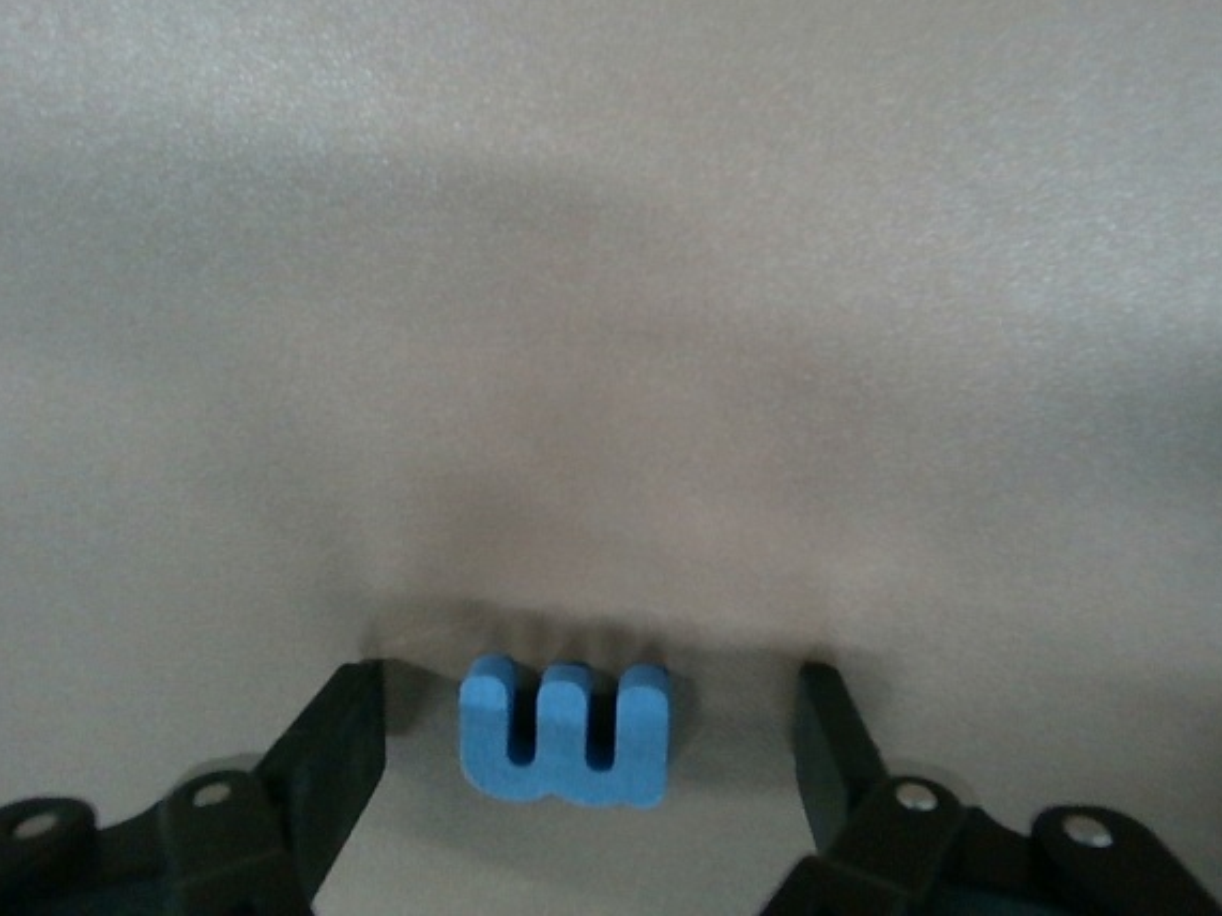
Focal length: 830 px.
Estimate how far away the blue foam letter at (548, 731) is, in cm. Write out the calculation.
Real size: about 3.7 cm
Endpoints: (459, 726), (670, 738)
Size in pixels = sqrt((670 - 459)^2 + (738 - 726)^2) = 211 px
Depth = focal length * real size / size in pixels = 830 * 3.7 / 211 = 14.6 cm
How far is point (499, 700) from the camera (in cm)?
14.2
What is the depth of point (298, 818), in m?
0.118
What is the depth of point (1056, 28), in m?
0.123
